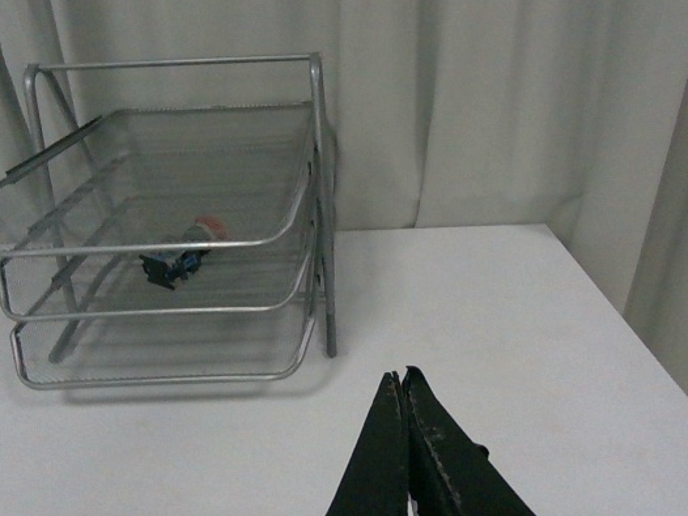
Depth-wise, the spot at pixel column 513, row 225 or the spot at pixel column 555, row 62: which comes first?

The spot at pixel column 555, row 62

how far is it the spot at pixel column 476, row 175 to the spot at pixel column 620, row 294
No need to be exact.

Roughly 255 millimeters

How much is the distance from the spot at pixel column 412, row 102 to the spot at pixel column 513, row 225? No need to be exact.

Roughly 251 millimeters

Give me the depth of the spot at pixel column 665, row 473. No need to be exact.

Roughly 398 millimeters

